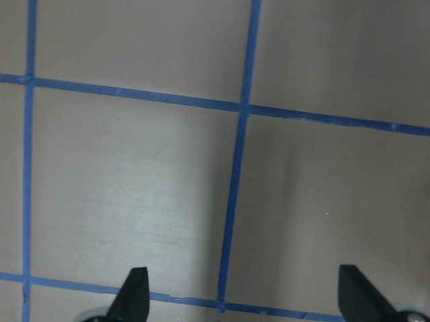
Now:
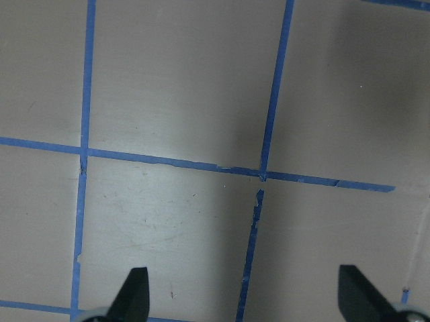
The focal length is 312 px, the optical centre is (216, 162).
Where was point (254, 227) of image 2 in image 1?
out of view
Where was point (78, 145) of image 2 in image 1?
[18, 273]
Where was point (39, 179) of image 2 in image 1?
out of view
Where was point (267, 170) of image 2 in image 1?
[224, 301]
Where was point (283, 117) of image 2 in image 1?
[240, 245]
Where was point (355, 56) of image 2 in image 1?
[319, 180]
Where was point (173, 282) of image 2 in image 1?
out of view
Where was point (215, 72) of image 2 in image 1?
[162, 198]
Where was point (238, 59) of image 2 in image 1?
[187, 185]
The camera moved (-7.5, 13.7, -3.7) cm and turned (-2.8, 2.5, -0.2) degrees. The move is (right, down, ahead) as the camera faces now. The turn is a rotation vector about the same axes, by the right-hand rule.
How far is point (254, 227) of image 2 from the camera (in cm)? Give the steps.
Match in image 1: out of view, so can't triangulate
Depth ≈ 42.7 cm
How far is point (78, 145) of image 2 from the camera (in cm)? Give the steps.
Match in image 1: (18, 273)
Lens distortion: small
With the camera's turn undone = (18, 273) rotated by (2.8, -2.5, 0.2) degrees = (1, 258)
Parallax in y = 258 − 145 = 113 px
Pixels from centre = 258 − 162 = 96 px
Depth = (focal length × move down − pixels from centre × move ahead) / parallax = (312 × 13.7 − 96 × (-3.7)) / 113 = (4274.4 − (-355.2)) / 113 = 4629.6 / 113 = 41.0 cm
